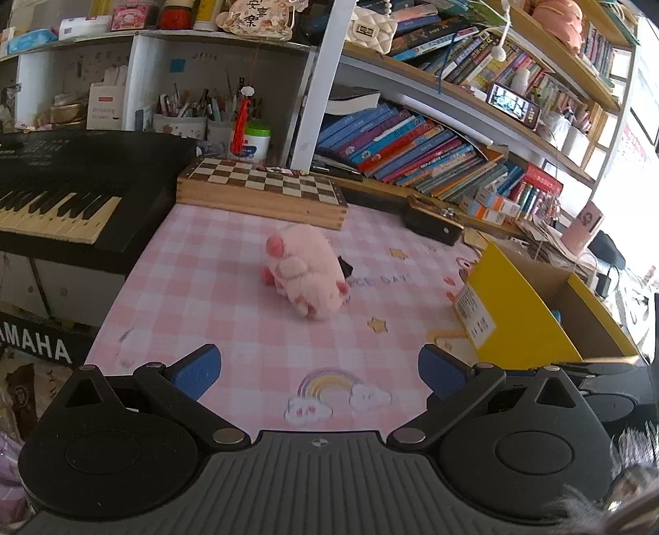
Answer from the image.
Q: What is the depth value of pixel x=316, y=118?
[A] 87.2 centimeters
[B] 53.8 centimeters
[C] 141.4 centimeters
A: B
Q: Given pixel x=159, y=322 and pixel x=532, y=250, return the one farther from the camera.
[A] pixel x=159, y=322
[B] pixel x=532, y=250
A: B
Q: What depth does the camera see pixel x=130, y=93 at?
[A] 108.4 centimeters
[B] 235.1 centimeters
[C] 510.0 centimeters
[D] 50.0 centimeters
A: D
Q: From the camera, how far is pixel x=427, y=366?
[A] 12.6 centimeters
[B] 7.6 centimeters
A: A
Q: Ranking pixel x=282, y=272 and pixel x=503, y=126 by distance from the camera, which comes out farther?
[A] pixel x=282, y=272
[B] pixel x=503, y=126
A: B
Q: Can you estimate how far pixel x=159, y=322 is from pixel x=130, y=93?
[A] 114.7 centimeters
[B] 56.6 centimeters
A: B
